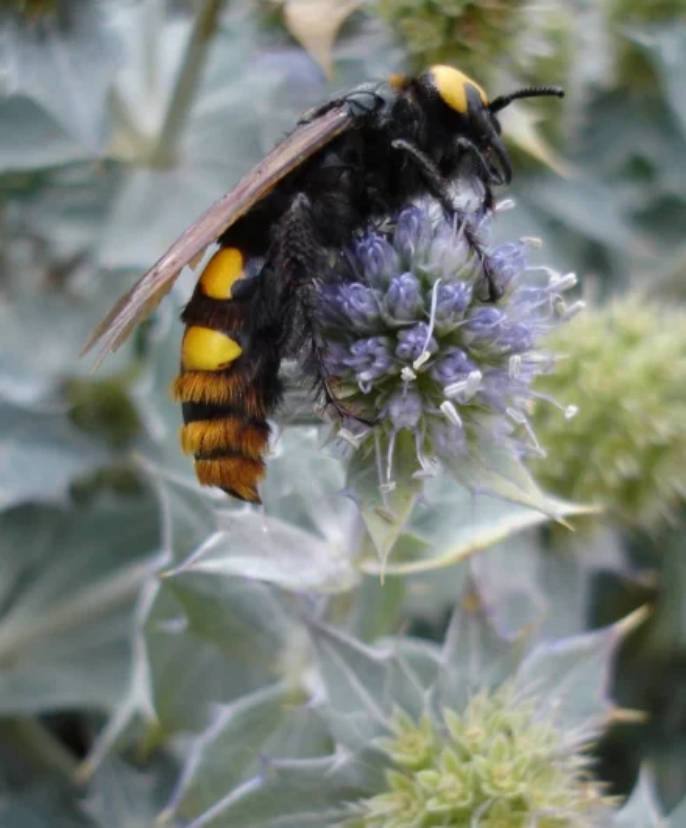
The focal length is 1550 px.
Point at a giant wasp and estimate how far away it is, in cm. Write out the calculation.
Location: (297, 244)
Opposite edges: (180, 398), (456, 70)
Size in the image = √((456 − 180)² + (398 − 70)²) = 429 px
True size ≈ 3.5 cm
Depth = focal length × true size / size in the image = 1550 × 3.5 / 429 = 12.6 cm
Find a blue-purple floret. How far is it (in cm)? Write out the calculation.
Location: (437, 337)
Opposite edges: (371, 231), (518, 456)
Size in the image = √((518 − 371)² + (456 − 231)²) = 269 px
True size ≈ 2.2 cm
Depth = focal length × true size / size in the image = 1550 × 2.2 / 269 = 12.7 cm
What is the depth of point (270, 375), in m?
0.127
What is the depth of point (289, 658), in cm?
15.9
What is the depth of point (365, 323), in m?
0.127
